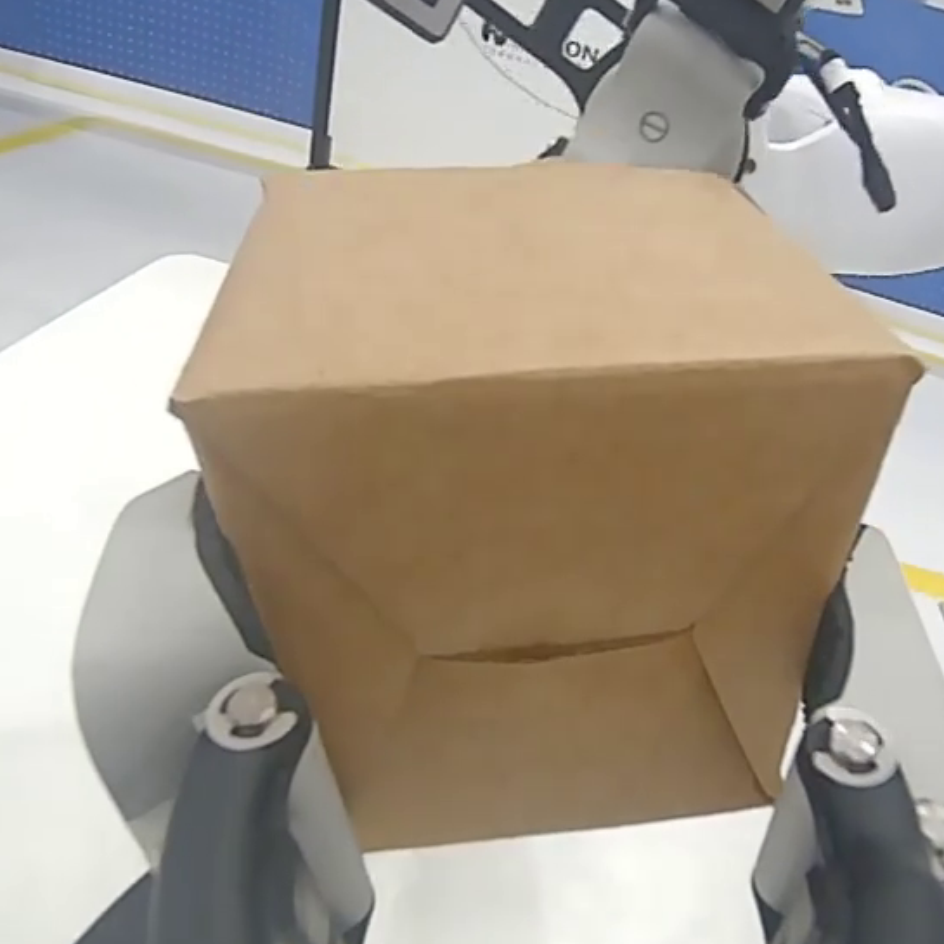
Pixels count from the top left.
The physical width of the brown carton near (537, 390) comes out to 3.0 in.
